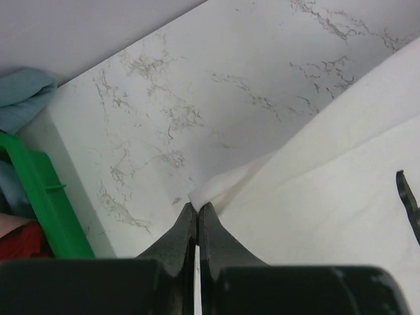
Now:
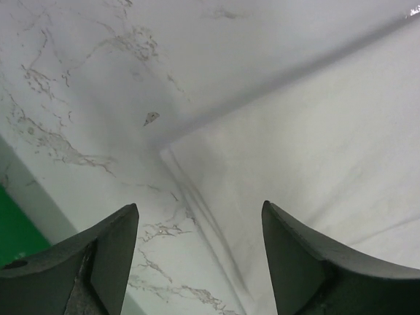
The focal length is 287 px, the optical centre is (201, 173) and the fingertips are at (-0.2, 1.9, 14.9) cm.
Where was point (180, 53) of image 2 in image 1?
[196, 165]
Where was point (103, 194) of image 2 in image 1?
[141, 244]
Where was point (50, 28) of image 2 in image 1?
[129, 148]
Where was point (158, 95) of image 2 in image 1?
[182, 187]
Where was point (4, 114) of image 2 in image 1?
[96, 191]
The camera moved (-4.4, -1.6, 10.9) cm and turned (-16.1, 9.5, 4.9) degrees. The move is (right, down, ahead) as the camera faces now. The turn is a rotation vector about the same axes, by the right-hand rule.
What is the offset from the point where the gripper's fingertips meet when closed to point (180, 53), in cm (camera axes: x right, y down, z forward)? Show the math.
Match in image 1: (196, 165)
Lens distortion: small
With the camera's turn undone = (196, 165) rotated by (16.1, -9.5, -4.9) degrees = (142, 83)
Parallax in x = 142 - 180 = -38 px
Pixels from centre = 142 - 201 = -59 px
Depth = (focal length * move right - pixels from centre * move ahead) / parallax = (287 * (-4.4) - (-59) * 10.9) / (-38) = (-1262.8 - (-643.1)) / (-38) = -619.7 / (-38) = 16.3 cm
Right of the camera = (x - centre x) * depth / focal length = (180 - 201) * 16.3 / 287 = -1.2 cm
Down from the camera = (y - centre y) * depth / focal length = (53 - 173) * 16.3 / 287 = -6.8 cm
From the fingertips = (right, down, depth) - fingertips = (-1.2, -6.8, 16.3) - (-0.2, 1.9, 14.9) = (-1.0, -8.7, 1.4) cm
Is that point where the fingertips would close? no
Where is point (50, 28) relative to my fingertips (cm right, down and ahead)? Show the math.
Match in image 1: (129, 148)
Lens distortion: small
With the camera's turn undone = (129, 148) rotated by (16.1, -9.5, -4.9) degrees = (63, 68)
Parallax in y = 68 - 28 = 40 px
Pixels from centre = 68 - 173 = -105 px
Depth = (focal length * move down - pixels from centre * move ahead) / parallax = (287 * (-1.6) - (-105) * 10.9) / 40 = (-459.2 - (-1144.5)) / 40 = 685.3 / 40 = 17.1 cm
Right of the camera ≈ -9.2 cm
Down from the camera ≈ -8.8 cm
From the fingertips = (right, down, depth) - fingertips = (-9.2, -8.8, 17.1) - (-0.2, 1.9, 14.9) = (-9.0, -10.7, 2.2) cm
Is that point where the fingertips would close? no
